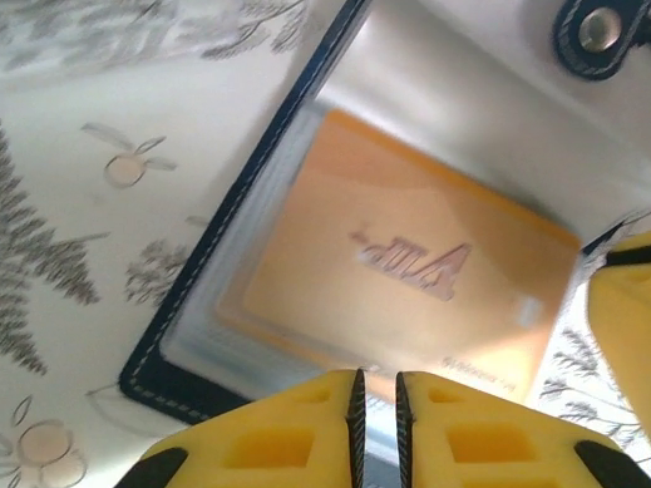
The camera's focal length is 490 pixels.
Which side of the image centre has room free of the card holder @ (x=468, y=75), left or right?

Left.

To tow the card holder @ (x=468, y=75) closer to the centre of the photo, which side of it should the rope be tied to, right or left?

Left.

